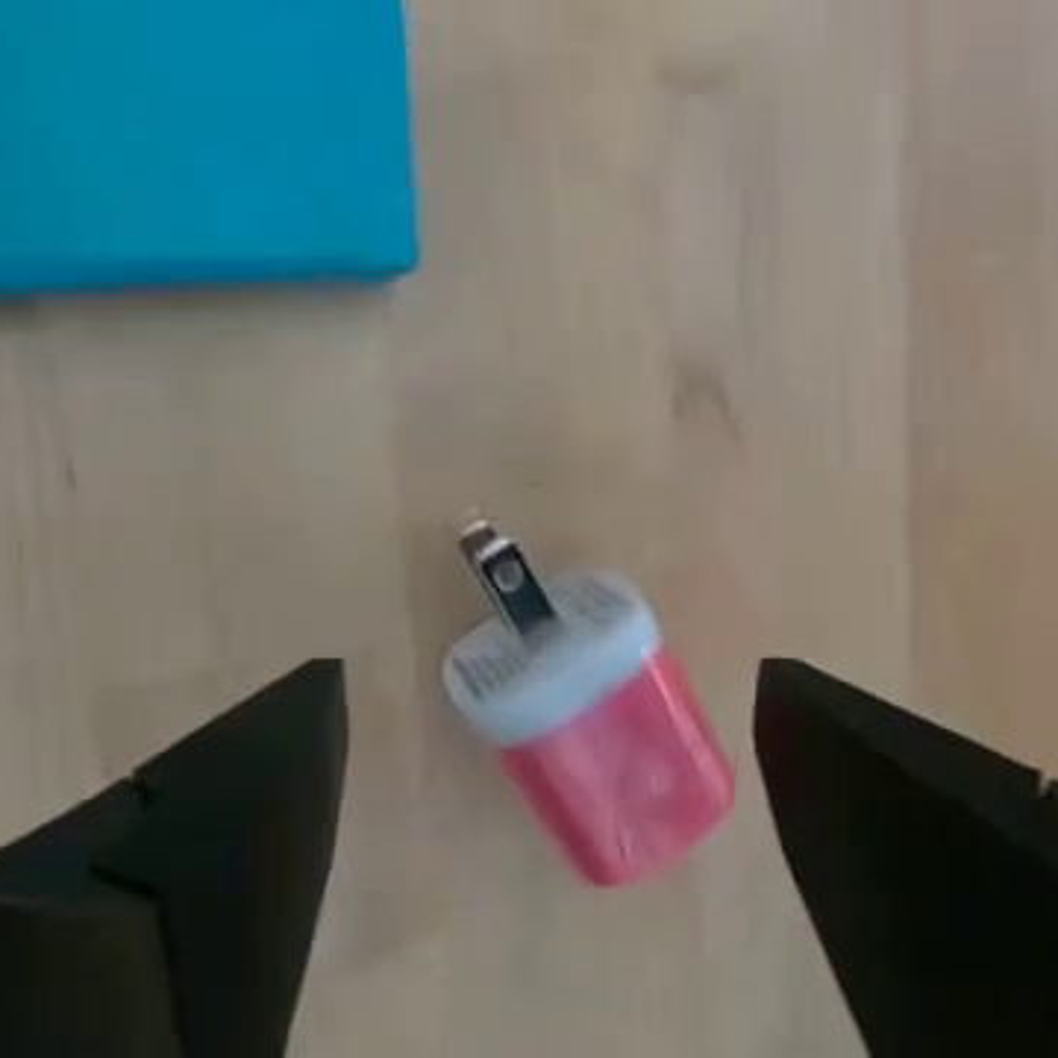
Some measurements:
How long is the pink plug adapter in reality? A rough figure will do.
6 cm

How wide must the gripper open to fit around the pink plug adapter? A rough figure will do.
3 cm

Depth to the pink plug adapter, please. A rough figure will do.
13 cm

